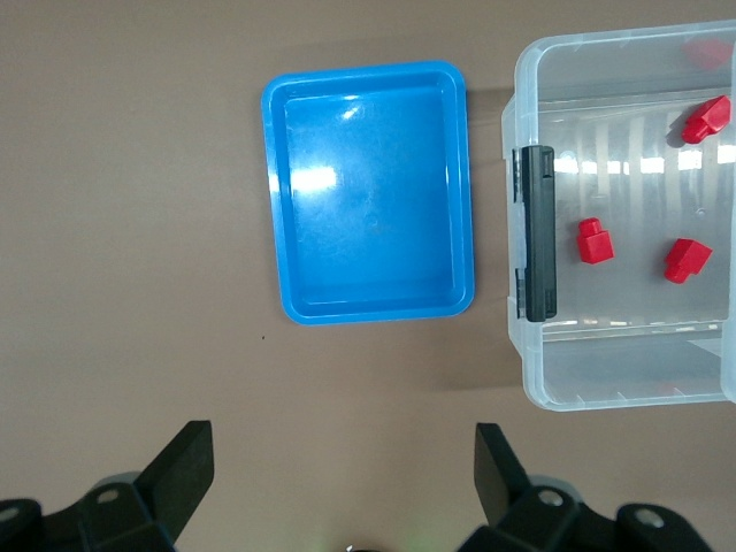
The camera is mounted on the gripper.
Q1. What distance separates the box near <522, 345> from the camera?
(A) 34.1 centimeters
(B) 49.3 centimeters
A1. (B)

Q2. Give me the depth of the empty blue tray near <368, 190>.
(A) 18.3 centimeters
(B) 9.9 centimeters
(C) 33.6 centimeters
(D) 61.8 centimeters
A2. (D)

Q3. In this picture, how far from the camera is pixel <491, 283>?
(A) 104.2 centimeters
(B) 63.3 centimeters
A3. (B)

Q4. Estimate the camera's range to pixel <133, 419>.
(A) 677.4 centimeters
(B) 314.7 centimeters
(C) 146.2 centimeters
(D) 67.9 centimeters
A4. (D)

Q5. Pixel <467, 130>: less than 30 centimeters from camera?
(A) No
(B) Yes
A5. (A)

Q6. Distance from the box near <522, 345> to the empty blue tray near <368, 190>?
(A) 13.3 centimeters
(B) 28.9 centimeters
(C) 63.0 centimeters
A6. (B)

